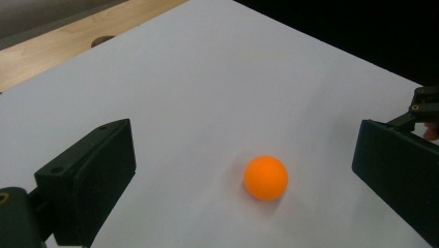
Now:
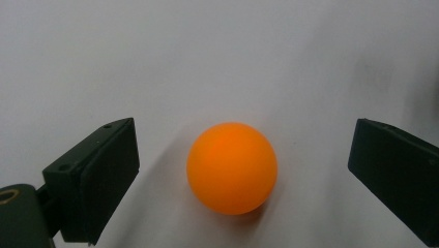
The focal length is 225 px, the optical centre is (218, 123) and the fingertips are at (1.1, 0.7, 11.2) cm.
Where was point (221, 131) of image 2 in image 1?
[262, 159]
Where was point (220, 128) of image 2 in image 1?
[261, 158]
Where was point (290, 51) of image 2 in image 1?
[295, 113]
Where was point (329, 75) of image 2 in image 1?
[320, 130]
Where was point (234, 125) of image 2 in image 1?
[267, 157]
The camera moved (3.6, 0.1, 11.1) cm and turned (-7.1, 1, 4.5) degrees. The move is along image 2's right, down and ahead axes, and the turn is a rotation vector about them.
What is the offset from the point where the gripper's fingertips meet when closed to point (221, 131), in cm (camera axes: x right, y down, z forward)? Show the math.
Same point in image 1: (262, 159)
Lens distortion: small
Corrected for the turn = (262, 159) rotated by (7.1, -1, -4.5) degrees = (259, 127)
Disparity in x = 259 - 221 = 38 px
Pixels from centre = 259 - 218 = 41 px
Depth = (focal length * move right - pixels from centre * move ahead) / disparity = (225 * 3.6 - 41 * 11.1) / 38 = (810 - 455.1) / 38 = 354.9 / 38 = 9.3 cm
Right of the camera = (x - centre x) * depth / focal length = (221 - 218) * 9.3 / 225 = 0.1 cm
Down from the camera = (y - centre y) * depth / focal length = (131 - 123) * 9.3 / 225 = 0.3 cm
From the fingertips = (right, down, depth) - fingertips = (0.1, 0.3, 9.3) - (1.1, 0.7, 11.2) = (-1.0, -0.4, -1.9) cm
Would the fingertips close on that exact spot? yes
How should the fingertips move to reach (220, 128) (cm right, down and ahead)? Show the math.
Same point in image 1: (261, 158)
Lens distortion: small
Corrected for the turn = (261, 158) rotated by (7.1, -1, -4.5) degrees = (258, 127)
Disparity in x = 258 - 220 = 38 px
Pixels from centre = 258 - 218 = 40 px
Depth = (focal length * move right - pixels from centre * move ahead) / disparity = (225 * 3.6 - 40 * 11.1) / 38 = (810 - 444) / 38 = 366 / 38 = 9.6 cm
Right of the camera = (x - centre x) * depth / focal length = (220 - 218) * 9.6 / 225 = 0.1 cm
Down from the camera = (y - centre y) * depth / focal length = (128 - 123) * 9.6 / 225 = 0.2 cm
From the fingertips = (right, down, depth) - fingertips = (0.1, 0.2, 9.6) - (1.1, 0.7, 11.2) = (-1.0, -0.5, -1.6) cm
Would the fingertips close on that exact spot? yes
